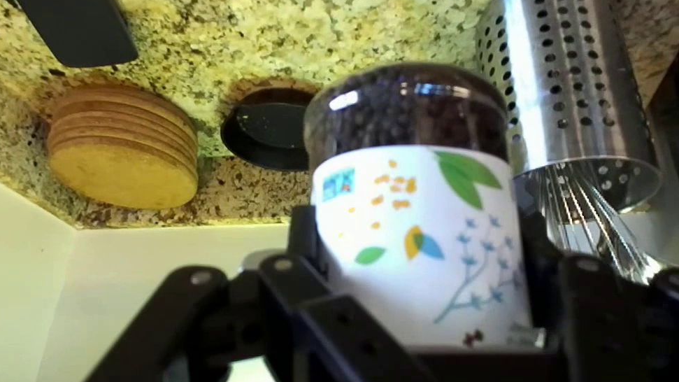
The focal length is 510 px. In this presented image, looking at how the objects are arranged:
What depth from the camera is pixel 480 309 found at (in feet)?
0.411

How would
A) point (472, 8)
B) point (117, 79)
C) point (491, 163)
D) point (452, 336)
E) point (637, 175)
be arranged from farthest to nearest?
point (117, 79)
point (472, 8)
point (637, 175)
point (491, 163)
point (452, 336)

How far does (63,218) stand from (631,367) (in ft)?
2.606

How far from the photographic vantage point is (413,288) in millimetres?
125

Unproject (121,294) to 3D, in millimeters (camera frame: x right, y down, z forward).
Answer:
(-305, 144, 703)

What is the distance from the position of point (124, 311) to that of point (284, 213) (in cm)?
25.9

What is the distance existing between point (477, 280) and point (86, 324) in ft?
2.311

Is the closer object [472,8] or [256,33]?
[472,8]

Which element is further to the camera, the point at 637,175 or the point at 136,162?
the point at 136,162

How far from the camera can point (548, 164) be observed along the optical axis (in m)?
0.375

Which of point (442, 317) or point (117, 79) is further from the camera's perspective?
point (117, 79)

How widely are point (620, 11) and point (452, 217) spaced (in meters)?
0.457

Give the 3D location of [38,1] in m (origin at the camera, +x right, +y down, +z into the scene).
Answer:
(-0.291, -0.183, 0.483)

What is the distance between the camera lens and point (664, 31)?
506 mm

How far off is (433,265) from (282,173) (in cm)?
59.9

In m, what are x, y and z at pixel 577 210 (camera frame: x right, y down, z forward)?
(0.198, 0.017, 0.439)

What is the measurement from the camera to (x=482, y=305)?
126mm

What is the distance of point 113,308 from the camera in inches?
27.40

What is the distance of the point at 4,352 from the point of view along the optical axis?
2.077 feet

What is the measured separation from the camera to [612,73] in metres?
0.411

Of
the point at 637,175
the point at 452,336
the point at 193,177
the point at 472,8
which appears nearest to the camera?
the point at 452,336

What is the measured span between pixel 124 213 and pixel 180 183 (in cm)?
15.0

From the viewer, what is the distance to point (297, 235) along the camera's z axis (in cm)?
14.2
